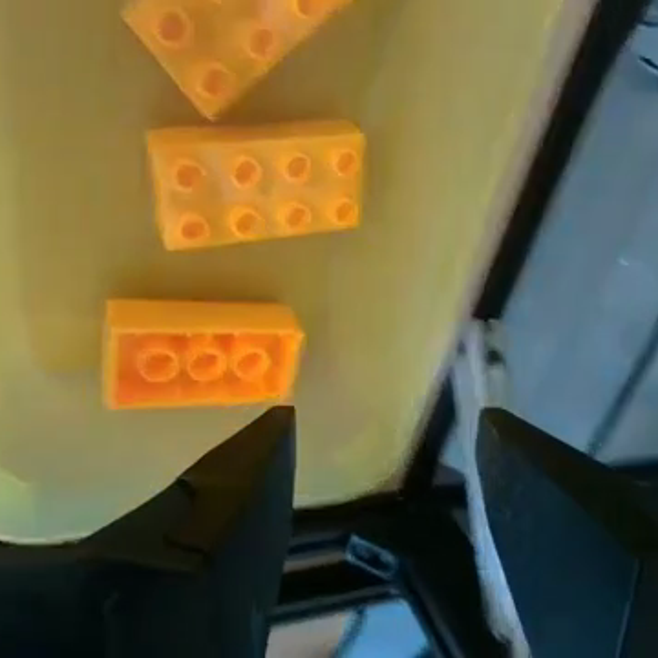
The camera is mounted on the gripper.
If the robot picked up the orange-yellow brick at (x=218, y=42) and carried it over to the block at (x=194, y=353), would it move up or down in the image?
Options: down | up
down
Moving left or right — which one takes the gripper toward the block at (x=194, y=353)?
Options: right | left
left
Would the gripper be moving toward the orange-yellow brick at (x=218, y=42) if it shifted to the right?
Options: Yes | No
No
